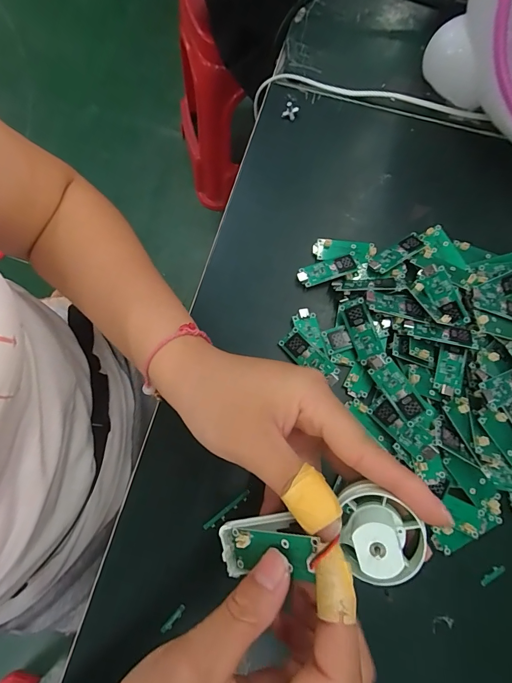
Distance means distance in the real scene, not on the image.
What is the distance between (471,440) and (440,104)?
0.978 feet

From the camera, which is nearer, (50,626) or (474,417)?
(474,417)

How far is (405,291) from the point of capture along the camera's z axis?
0.282m

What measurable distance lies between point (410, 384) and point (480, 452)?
0.059 meters

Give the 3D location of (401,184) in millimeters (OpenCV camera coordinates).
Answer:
(128, -139, 326)

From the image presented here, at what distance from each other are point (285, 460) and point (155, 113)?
5.331 feet

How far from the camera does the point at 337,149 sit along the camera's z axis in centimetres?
33.9

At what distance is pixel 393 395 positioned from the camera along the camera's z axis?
0.256m

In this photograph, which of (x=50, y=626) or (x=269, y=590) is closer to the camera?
(x=269, y=590)

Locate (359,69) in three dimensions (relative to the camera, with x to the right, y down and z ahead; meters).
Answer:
(0.101, -0.265, 0.359)

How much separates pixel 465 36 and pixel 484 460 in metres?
0.334

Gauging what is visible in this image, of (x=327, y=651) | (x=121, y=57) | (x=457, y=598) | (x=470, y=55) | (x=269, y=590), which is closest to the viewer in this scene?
(x=327, y=651)

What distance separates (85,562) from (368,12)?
1.991ft

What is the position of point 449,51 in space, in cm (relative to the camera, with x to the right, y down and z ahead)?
(16.7, -25.0, 31.8)

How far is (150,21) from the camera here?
138.5cm

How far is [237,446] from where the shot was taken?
170mm

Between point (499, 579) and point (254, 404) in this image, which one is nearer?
point (254, 404)

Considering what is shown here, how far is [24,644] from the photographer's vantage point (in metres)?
0.871

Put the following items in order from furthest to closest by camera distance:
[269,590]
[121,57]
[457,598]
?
[121,57]
[457,598]
[269,590]

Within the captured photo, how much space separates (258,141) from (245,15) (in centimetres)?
47.5

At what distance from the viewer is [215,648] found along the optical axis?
137mm

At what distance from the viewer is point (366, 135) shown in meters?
0.342

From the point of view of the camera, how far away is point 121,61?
1.493 meters
